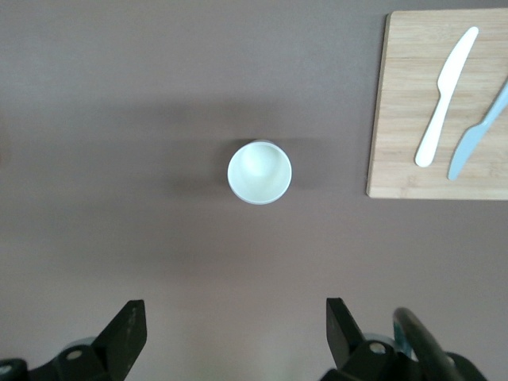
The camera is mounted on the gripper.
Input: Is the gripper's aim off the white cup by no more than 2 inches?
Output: no
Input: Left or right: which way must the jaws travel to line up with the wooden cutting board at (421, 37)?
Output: right
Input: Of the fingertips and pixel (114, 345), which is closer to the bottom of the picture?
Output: pixel (114, 345)
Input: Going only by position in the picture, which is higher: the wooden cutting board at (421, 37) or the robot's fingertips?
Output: the wooden cutting board at (421, 37)
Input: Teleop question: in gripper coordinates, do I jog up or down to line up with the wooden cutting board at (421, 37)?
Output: up
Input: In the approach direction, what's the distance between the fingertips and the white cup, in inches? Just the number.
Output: 9.3
